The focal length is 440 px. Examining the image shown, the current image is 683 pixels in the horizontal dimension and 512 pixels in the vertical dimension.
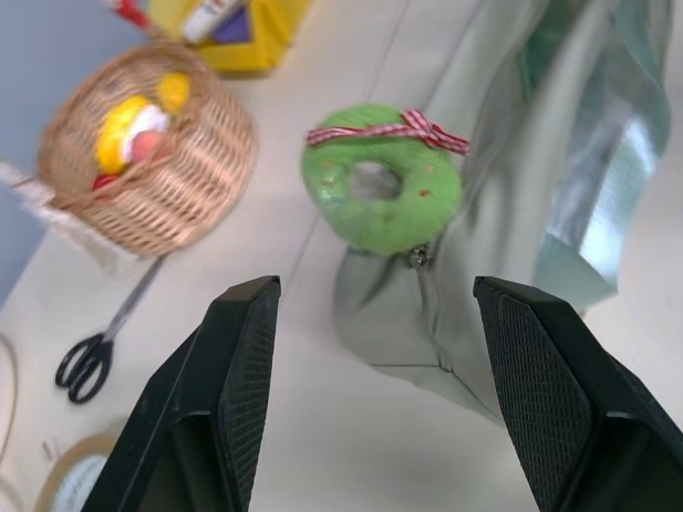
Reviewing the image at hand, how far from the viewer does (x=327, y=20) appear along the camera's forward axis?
1.621 ft

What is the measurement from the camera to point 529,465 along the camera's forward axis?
0.250 ft

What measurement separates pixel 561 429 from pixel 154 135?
43.2cm

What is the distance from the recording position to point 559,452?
0.220 ft

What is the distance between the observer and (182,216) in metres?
0.394

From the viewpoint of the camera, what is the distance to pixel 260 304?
0.084 metres

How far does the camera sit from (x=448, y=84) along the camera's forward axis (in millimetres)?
206

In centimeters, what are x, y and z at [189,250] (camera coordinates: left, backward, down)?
(14.8, -42.7, -0.5)

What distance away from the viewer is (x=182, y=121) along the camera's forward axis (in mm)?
356

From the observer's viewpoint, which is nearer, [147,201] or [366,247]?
[366,247]

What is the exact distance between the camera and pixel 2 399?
413mm

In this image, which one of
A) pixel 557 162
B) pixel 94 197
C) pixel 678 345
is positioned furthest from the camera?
pixel 94 197

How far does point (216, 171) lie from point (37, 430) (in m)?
0.295

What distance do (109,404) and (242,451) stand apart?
38.1cm

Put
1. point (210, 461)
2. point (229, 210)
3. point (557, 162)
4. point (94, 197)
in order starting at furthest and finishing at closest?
point (229, 210) > point (94, 197) > point (557, 162) > point (210, 461)

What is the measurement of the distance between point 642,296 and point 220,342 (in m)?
0.268

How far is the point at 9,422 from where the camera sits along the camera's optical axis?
1.343 feet

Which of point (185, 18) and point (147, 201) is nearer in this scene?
point (147, 201)

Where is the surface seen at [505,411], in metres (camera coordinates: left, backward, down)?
(-0.032, -0.086, 0.031)

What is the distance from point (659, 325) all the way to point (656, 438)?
23.2cm

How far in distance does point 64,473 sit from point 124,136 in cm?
31.6

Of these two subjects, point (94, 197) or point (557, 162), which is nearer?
point (557, 162)

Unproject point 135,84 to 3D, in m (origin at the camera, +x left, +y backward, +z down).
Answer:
(0.220, -0.464, -0.184)
